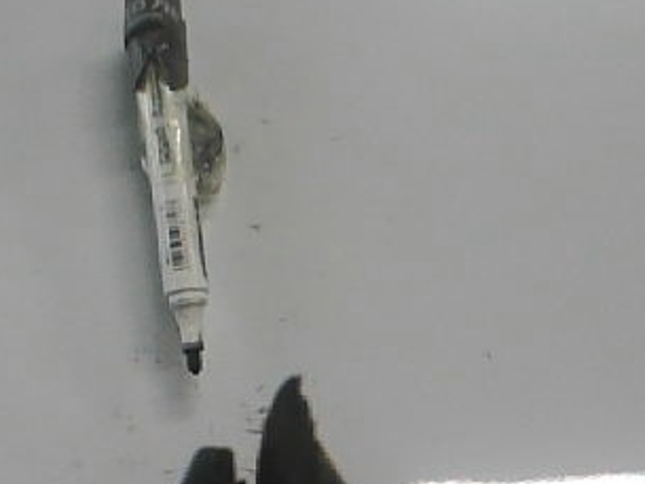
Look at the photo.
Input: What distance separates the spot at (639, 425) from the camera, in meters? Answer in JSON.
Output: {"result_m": 0.338}
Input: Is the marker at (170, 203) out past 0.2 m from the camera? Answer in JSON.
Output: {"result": true}
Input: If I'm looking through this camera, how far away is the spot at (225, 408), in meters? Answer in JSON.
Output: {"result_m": 0.343}
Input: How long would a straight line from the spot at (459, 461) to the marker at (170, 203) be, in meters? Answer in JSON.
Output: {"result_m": 0.126}
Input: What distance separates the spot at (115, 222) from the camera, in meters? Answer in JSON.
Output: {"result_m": 0.363}
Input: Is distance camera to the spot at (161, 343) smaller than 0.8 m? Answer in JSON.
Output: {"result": true}
